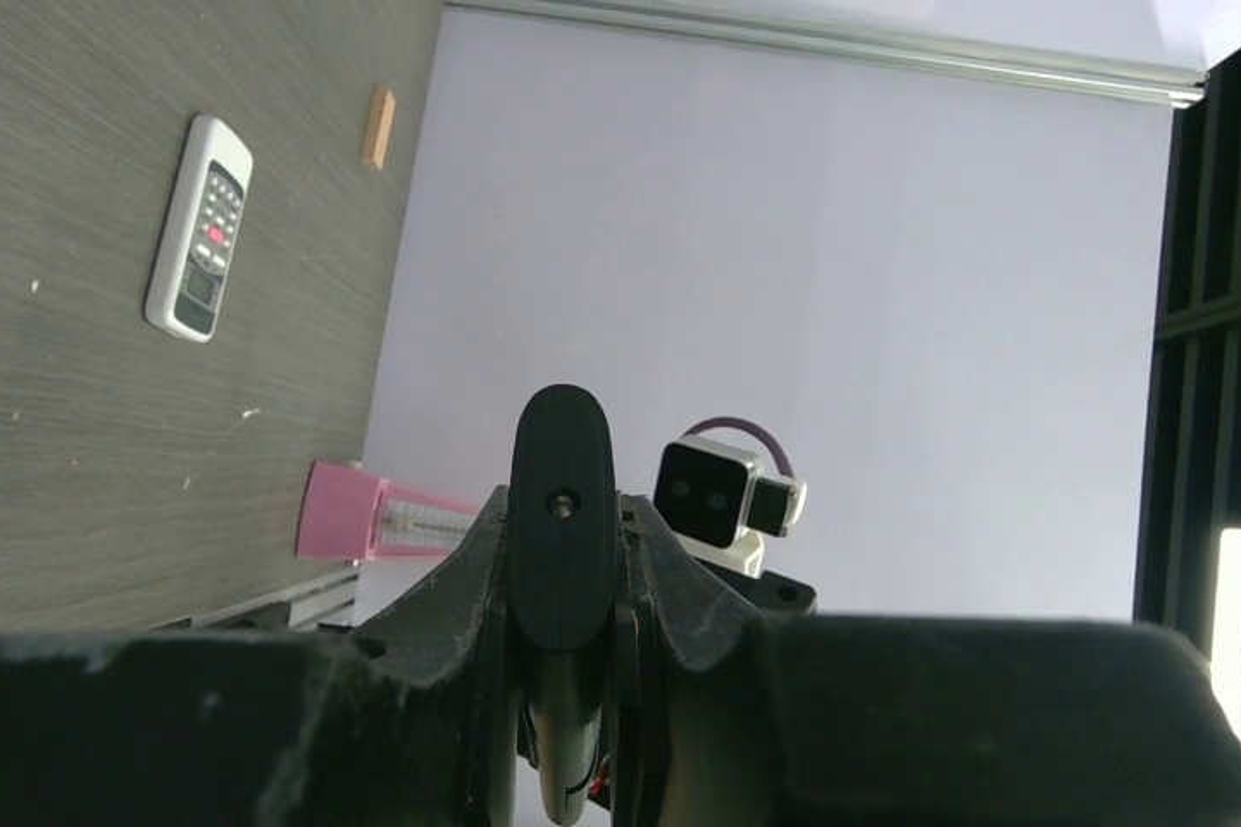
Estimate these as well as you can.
The white remote near (200,231) is how far from the camera?
A. 44.5 cm
B. 84.0 cm
C. 299.6 cm
D. 158.6 cm
A.
What's the physical length of the white remote near (200,231)?
A. 13.4 cm
B. 6.2 cm
A.
Along the viewing direction, how far away is the wooden block near (383,102)?
A. 130.3 cm
B. 72.4 cm
B.
